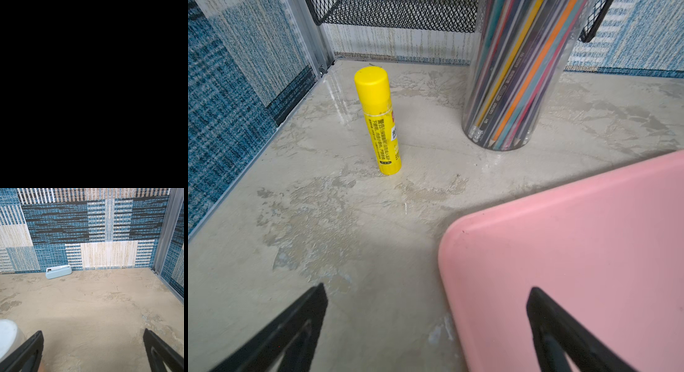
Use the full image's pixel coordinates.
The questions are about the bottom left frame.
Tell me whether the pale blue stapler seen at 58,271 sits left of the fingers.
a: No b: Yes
b
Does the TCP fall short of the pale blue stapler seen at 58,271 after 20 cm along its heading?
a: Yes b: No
a
